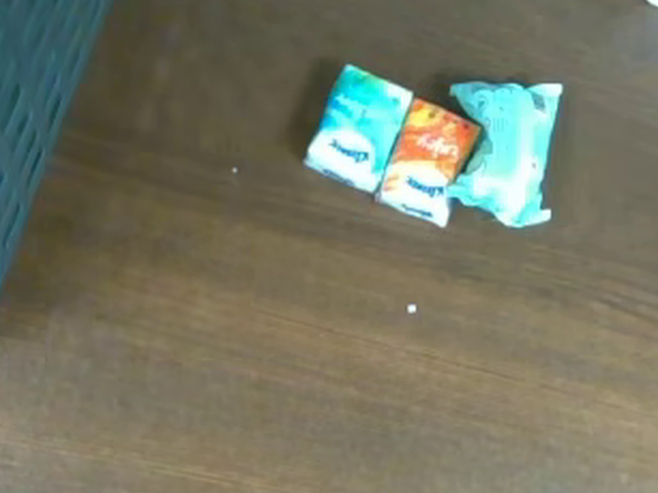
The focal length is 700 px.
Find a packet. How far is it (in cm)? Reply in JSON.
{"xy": [438, 138], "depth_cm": 46.8}
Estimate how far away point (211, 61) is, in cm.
48.6
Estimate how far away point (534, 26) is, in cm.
55.0
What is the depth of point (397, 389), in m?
0.459
